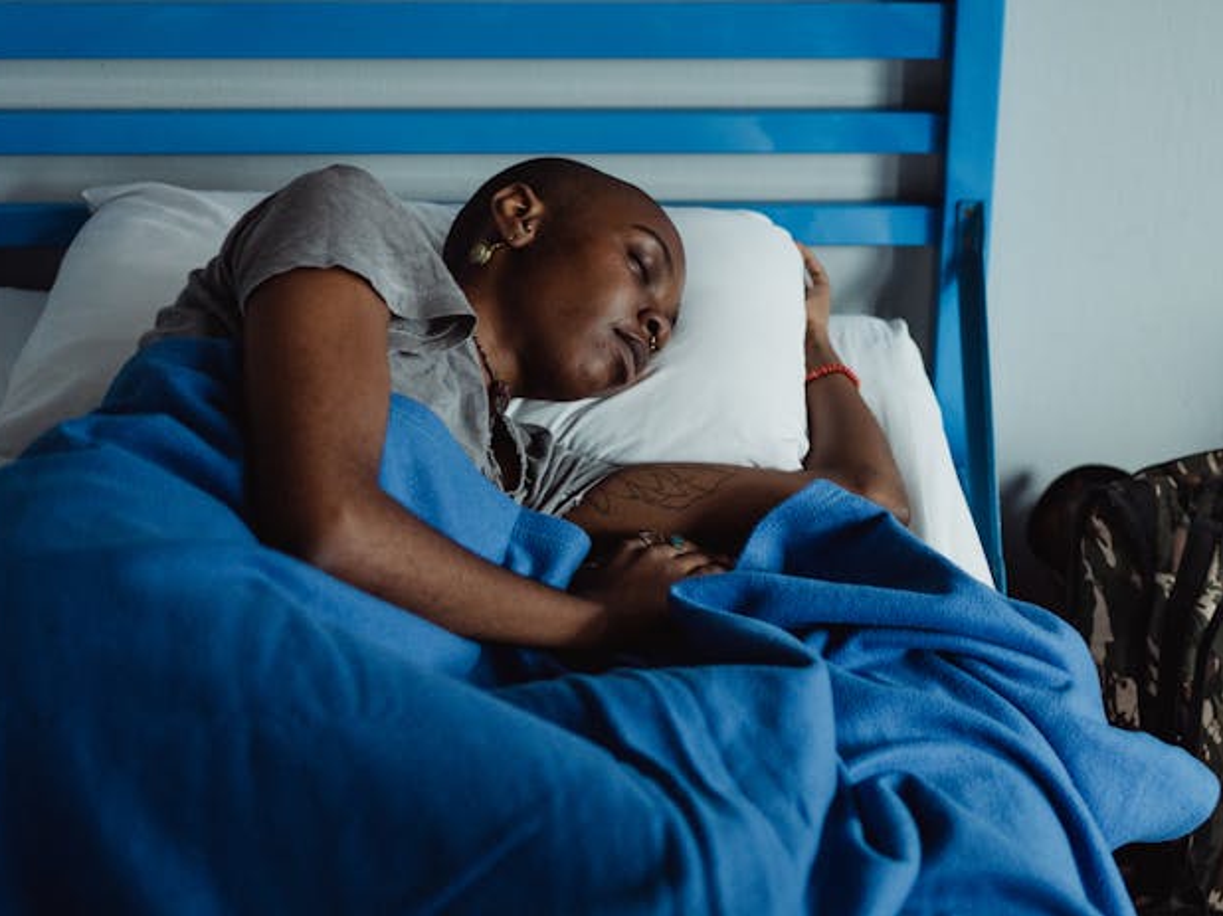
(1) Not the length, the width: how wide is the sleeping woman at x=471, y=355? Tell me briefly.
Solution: 0.38 m
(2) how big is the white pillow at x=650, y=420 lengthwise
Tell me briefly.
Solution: Approximately 0.72 m.
